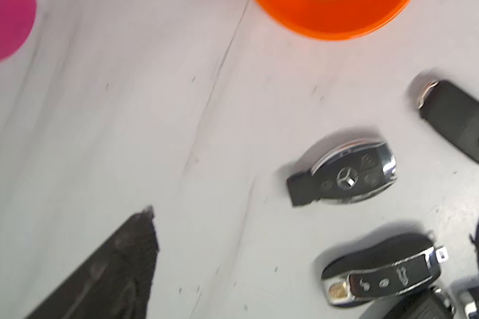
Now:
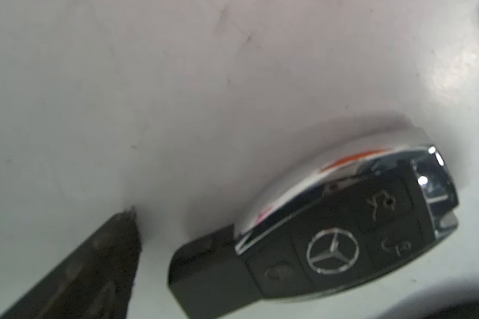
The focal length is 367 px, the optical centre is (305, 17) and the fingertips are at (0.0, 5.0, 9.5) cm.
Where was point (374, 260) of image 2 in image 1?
[362, 186]
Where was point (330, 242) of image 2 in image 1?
[346, 173]
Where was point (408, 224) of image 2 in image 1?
[376, 171]
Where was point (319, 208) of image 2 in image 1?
[343, 158]
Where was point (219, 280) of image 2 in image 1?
[304, 184]
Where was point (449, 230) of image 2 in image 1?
[393, 181]
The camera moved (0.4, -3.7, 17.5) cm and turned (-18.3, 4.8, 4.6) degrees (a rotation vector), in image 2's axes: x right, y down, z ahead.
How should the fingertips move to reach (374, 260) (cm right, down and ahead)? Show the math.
In image 1: (362, 186)
Lens distortion: small
Corrected for the turn = (362, 186) rotated by (18.3, -4.8, -4.6) degrees = (335, 54)
Disparity in y = 54 - 260 = -206 px
Pixels from centre = 54 - 17 = 37 px
Depth = (focal length · move down - pixels from centre · move ahead) / disparity = (367 · (-3.7) - 37 · 17.5) / (-206) = (-1357.9 - 647.5) / (-206) = -2005.4 / (-206) = 9.7 cm
Right of the camera ≈ 1.8 cm
Down from the camera ≈ 6.1 cm
Offset = (right, down, depth) - fingertips = (1.8, 6.1, 9.7) - (0.0, 5.0, 9.5) = (1.8, 1.1, 0.2) cm
Between the fingers? maybe
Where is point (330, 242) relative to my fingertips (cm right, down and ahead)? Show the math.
In image 1: (346, 173)
Lens distortion: small
Corrected for the turn = (346, 173) rotated by (18.3, -4.8, -4.6) degrees = (320, 45)
Disparity in y = 45 - 242 = -197 px
Pixels from centre = 45 - 17 = 28 px
Depth = (focal length · move down - pixels from centre · move ahead) / disparity = (367 · (-3.7) - 28 · 17.5) / (-197) = (-1357.9 - 490) / (-197) = -1847.9 / (-197) = 9.4 cm
Right of the camera ≈ 0.6 cm
Down from the camera ≈ 5.4 cm
Offset = (right, down, depth) - fingertips = (0.6, 5.4, 9.4) - (0.0, 5.0, 9.5) = (0.6, 0.4, -0.1) cm
Between the fingers? yes
